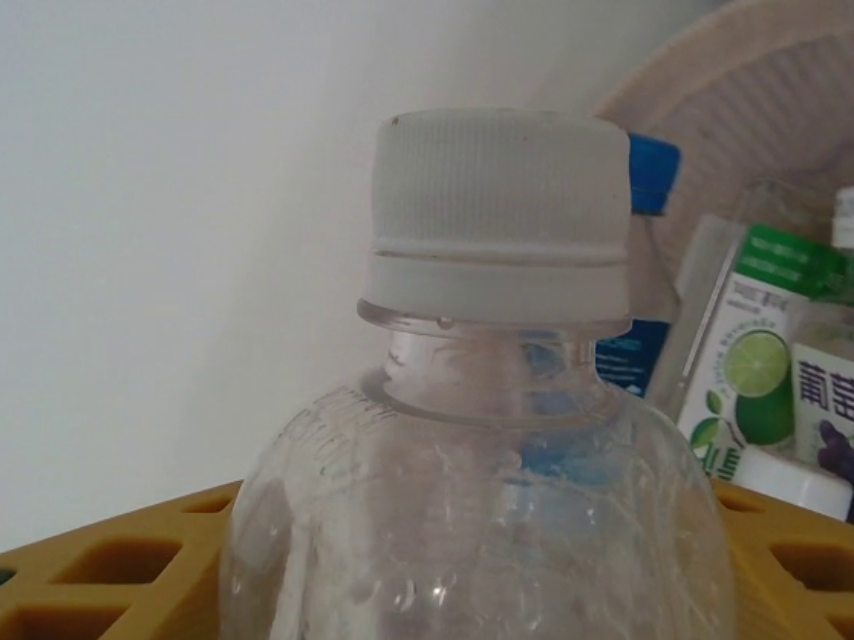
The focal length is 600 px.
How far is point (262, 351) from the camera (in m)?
0.341
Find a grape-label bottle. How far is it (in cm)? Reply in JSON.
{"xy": [848, 438], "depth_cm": 17.0}
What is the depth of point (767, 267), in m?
0.195
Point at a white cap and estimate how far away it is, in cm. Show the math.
Position in the image: (496, 218)
Edges: (493, 324), (510, 109)
Apparent span = √((510 − 493)² + (324 − 109)²) = 216 px
Real span ≈ 2.3 cm
Depth = focal length × real span / apparent span = 600 × 2.3 / 216 = 6.4 cm
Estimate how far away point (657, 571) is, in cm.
5.8
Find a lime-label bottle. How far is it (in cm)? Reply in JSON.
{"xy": [741, 369], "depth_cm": 20.0}
